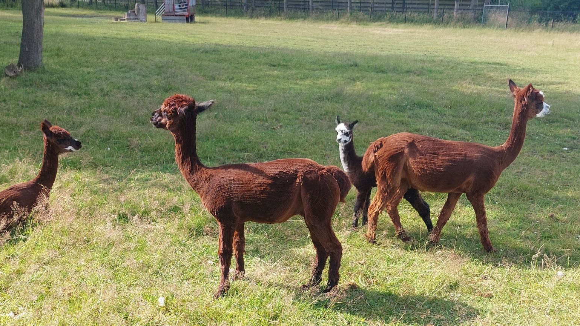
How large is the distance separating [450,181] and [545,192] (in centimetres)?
297

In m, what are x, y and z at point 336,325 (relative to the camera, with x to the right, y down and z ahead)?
(0.37, 1.32, 4.07)

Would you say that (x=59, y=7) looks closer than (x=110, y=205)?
No

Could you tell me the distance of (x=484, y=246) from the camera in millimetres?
5626

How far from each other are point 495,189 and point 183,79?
8.61 m

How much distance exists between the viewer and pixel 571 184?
7.87m

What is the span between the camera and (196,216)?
5.82 m

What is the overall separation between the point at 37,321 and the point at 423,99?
10.7 m

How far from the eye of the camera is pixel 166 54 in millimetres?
17319

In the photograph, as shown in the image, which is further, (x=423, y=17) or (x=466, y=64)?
(x=423, y=17)

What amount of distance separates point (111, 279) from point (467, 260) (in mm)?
3599

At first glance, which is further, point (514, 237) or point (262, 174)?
point (514, 237)

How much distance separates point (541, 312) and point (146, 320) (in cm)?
335

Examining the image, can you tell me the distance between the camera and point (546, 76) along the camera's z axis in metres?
17.3

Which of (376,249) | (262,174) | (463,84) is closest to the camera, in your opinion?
(262,174)

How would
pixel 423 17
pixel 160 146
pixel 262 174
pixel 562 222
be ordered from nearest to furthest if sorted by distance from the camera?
1. pixel 262 174
2. pixel 562 222
3. pixel 160 146
4. pixel 423 17

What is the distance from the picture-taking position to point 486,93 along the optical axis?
546 inches

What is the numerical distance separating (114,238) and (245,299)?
178 centimetres

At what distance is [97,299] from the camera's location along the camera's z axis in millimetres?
4026

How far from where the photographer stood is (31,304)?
3953mm

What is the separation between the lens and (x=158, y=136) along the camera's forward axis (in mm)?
8694

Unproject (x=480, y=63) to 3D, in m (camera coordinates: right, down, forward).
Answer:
(7.42, -3.91, 19.60)

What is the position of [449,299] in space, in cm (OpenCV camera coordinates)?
(144, 123, 459)
